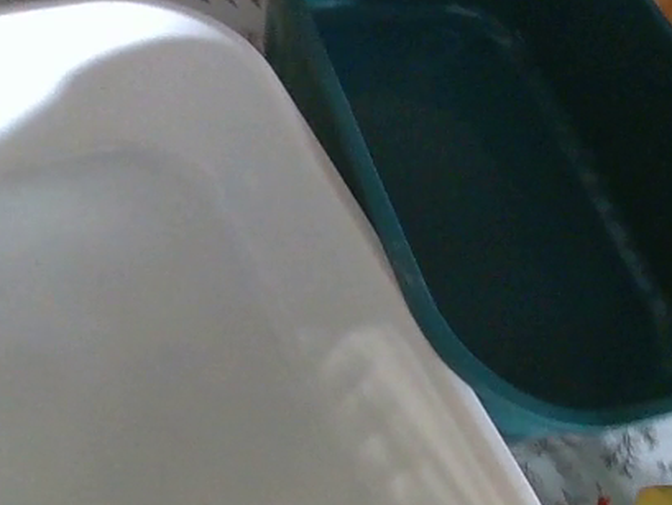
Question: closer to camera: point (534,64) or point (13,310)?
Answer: point (13,310)

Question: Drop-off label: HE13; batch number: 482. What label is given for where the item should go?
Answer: Label HE13

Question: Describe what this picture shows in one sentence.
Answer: A white plastic container and a dark green open container sit side by side on a white surface with a dark floral pattern.

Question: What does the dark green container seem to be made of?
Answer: It seems to be made of plastic.

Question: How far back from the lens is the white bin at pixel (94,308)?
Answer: 219 millimeters

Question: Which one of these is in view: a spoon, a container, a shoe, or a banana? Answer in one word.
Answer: Container

